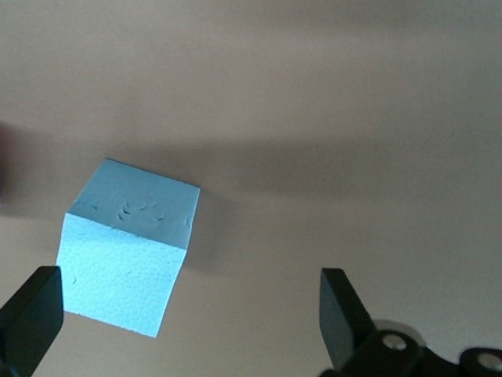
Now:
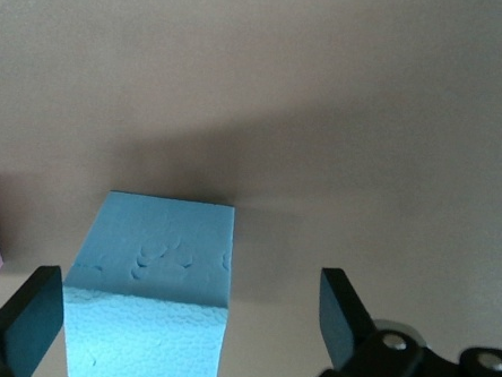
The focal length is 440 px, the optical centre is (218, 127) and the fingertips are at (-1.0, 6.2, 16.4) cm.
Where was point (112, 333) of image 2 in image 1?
[95, 258]
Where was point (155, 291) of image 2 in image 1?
[134, 230]
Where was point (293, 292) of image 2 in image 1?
[235, 267]
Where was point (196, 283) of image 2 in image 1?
[164, 231]
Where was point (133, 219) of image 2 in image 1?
[122, 180]
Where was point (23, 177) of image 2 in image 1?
[36, 135]
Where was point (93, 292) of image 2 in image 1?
[89, 221]
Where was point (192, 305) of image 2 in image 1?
[161, 243]
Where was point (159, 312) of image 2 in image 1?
[135, 245]
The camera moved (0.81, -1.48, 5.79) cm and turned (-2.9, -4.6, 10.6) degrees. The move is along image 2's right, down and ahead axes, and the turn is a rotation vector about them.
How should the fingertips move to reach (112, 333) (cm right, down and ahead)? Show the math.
Match in image 1: (95, 258)
Lens distortion: small
With the camera's turn undone = (95, 258) rotated by (2.9, 4.6, -10.6) degrees = (157, 249)
Disparity in y = 249 − 333 = -84 px
Pixels from centre = 249 − 127 = 122 px
Depth = (focal length × move down − pixels from centre × move ahead) ÷ disparity = (440 × (-1.48) − 122 × 5.79) ÷ (-84) = (-651.2 − 706.38) ÷ (-84) = -1357.58 ÷ (-84) = 16.2 cm
Right of the camera = (x − centre x) × depth ÷ focal length = (112 − 218) × 16.2 ÷ 440 = -3.9 cm
Down from the camera = (y − centre y) × depth ÷ focal length = (333 − 127) × 16.2 ÷ 440 = 7.6 cm
From the fingertips = (right, down, depth) − fingertips = (-3.9, 7.6, 16.2) − (-1.0, 6.2, 16.4) = (-2.9, 1.4, -0.2) cm
Between the fingers? maybe
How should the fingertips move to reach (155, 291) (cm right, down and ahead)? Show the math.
Match in image 1: (134, 230)
Lens distortion: small
With the camera's turn undone = (134, 230) rotated by (2.9, 4.6, -10.6) degrees = (188, 216)
Disparity in y = 216 − 291 = -75 px
Pixels from centre = 216 − 127 = 89 px
Depth = (focal length × move down − pixels from centre × move ahead) ÷ disparity = (440 × (-1.48) − 89 × 5.79) ÷ (-75) = (-651.2 − 515.31) ÷ (-75) = -1166.51 ÷ (-75) = 15.6 cm
Right of the camera = (x − centre x) × depth ÷ focal length = (155 − 218) × 15.6 ÷ 440 = -2.2 cm
Down from the camera = (y − centre y) × depth ÷ focal length = (291 − 127) × 15.6 ÷ 440 = 5.8 cm
From the fingertips = (right, down, depth) − fingertips = (-2.2, 5.8, 15.6) − (-1.0, 6.2, 16.4) = (-1.2, -0.4, -0.8) cm
Between the fingers? yes
